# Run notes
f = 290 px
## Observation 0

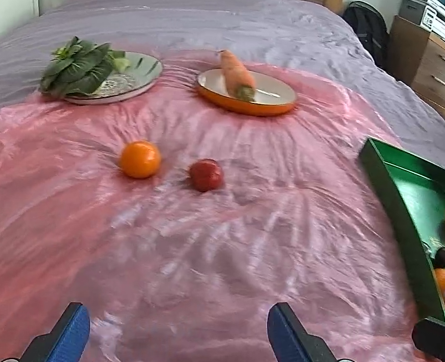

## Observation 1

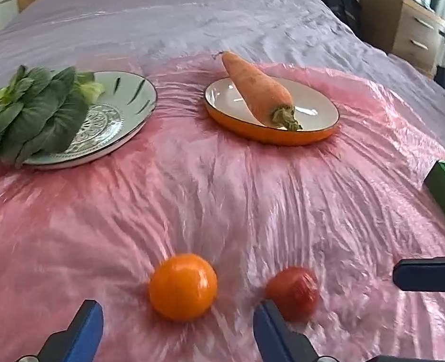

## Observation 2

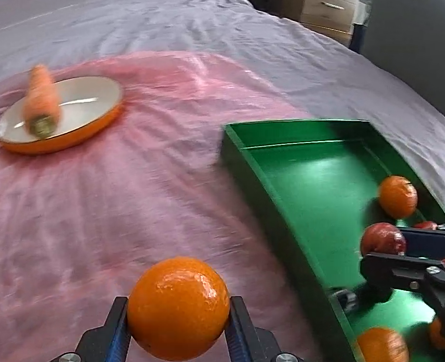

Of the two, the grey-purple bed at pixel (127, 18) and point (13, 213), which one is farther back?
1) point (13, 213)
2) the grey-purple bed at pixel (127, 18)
2)
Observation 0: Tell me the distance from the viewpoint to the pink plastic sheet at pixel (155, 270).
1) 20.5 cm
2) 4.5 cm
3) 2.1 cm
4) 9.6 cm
1)
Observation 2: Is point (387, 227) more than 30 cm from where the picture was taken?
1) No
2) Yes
1)
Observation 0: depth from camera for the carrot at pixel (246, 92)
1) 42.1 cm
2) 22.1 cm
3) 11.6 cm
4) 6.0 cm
1)
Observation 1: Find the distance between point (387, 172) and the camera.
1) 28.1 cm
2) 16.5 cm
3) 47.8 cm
1)
